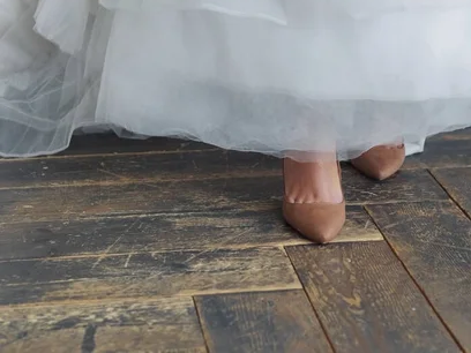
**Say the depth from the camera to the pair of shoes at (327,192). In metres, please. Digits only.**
1.77

